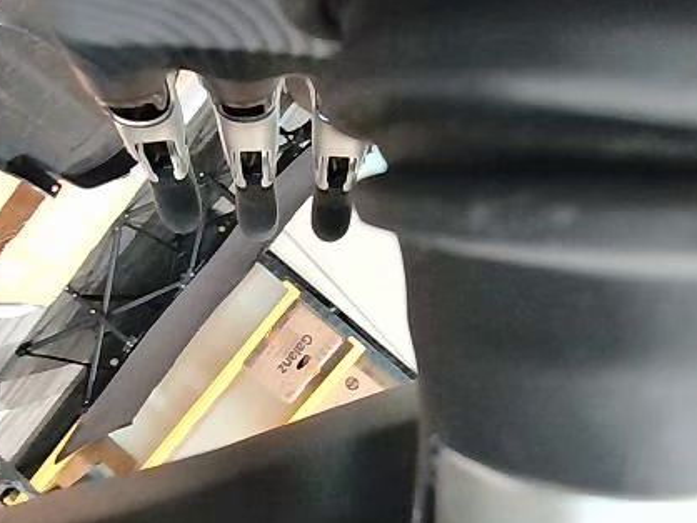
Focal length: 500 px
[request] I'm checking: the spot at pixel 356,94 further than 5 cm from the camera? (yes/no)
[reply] yes
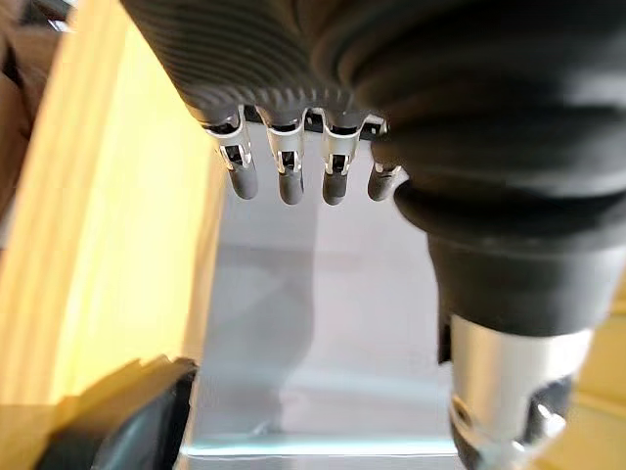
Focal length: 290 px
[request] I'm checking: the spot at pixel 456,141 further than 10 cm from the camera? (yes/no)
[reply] no
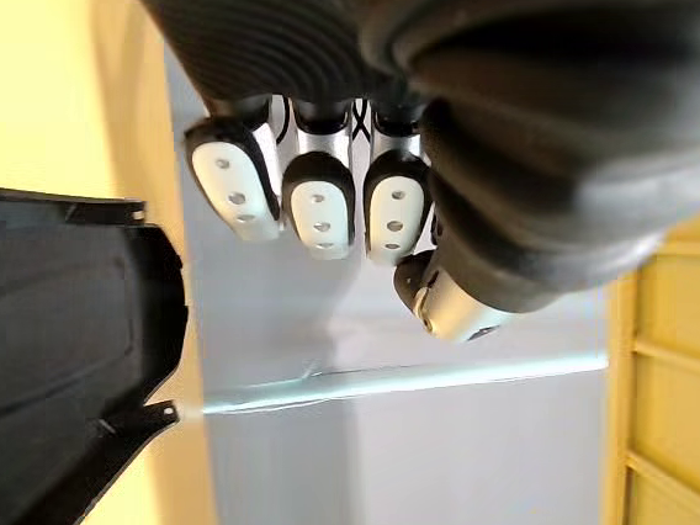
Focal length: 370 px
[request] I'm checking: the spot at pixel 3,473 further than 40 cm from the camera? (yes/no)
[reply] no
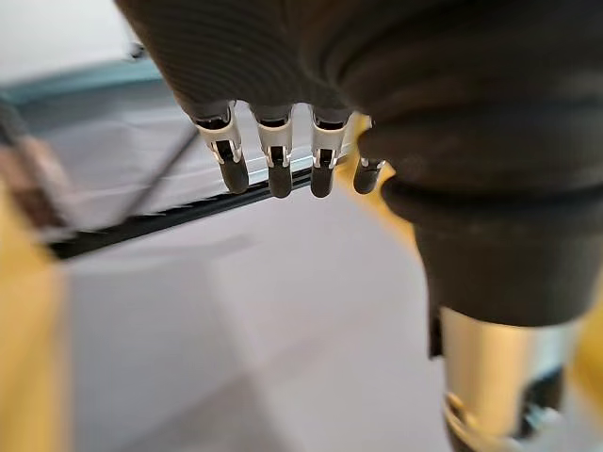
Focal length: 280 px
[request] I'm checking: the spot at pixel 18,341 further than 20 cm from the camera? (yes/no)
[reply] yes
